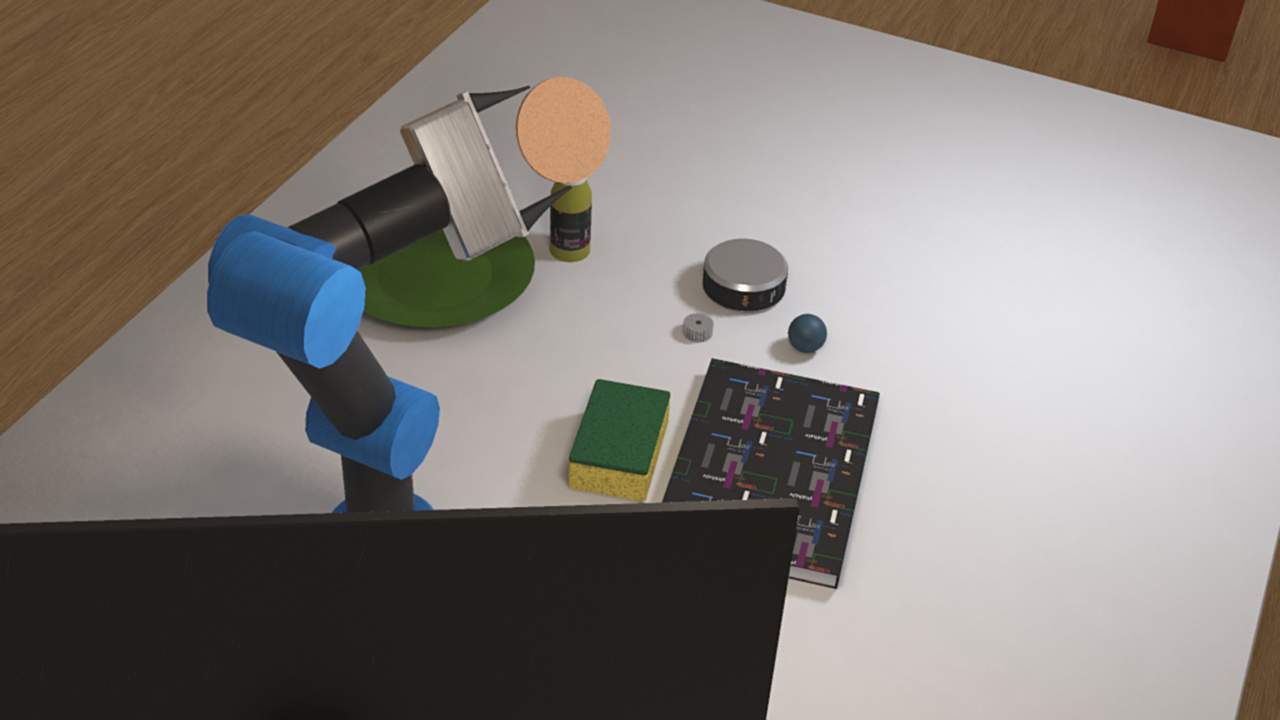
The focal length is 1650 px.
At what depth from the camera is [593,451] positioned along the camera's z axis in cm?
144.3

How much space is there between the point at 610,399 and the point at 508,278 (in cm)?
23.2

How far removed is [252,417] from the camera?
4.959ft

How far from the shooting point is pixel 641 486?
1.44 meters

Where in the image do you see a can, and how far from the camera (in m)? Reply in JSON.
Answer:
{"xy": [745, 275], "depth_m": 1.647}

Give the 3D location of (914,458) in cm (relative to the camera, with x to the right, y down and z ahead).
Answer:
(25.1, 9.0, 151.1)

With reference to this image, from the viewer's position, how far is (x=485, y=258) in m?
1.70

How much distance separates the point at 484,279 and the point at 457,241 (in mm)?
296

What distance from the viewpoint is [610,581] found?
2.825ft

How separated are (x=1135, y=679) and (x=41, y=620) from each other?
0.86 meters

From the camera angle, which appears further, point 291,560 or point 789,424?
point 789,424

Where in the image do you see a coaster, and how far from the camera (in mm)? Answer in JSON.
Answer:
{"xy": [563, 130], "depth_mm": 1426}

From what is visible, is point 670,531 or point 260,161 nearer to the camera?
point 670,531

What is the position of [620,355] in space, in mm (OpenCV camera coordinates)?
(-19, -4, 1600)

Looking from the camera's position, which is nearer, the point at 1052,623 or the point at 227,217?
the point at 1052,623

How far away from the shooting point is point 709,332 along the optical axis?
63.70 inches

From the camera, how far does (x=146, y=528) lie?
80.6 cm

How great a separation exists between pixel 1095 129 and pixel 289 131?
6.603ft

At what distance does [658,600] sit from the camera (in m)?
0.88
